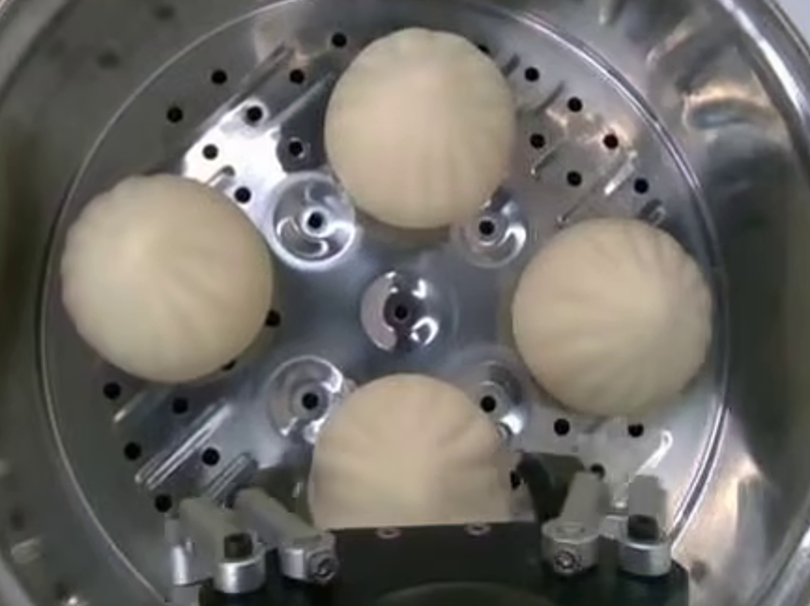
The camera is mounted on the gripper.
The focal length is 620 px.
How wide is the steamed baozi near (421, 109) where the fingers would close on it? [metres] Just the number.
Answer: 0.068
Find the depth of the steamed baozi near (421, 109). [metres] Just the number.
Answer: 0.210
